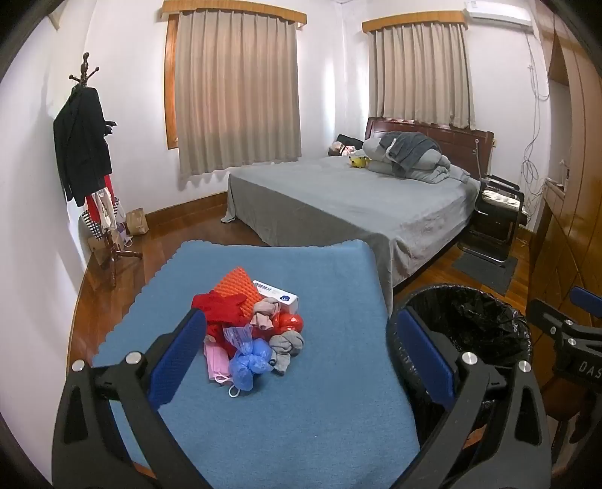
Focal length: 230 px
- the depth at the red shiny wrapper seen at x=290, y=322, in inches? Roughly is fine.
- Somewhere near 15 inches.
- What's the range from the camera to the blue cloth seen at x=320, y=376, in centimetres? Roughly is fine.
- Roughly 32 centimetres.
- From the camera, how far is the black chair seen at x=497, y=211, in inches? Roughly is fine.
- Approximately 50 inches.
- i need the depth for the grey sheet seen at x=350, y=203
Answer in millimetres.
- I'd estimate 1142 millimetres.
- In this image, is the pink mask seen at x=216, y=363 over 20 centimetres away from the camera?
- yep
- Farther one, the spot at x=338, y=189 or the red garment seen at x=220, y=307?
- The spot at x=338, y=189 sits farther back.
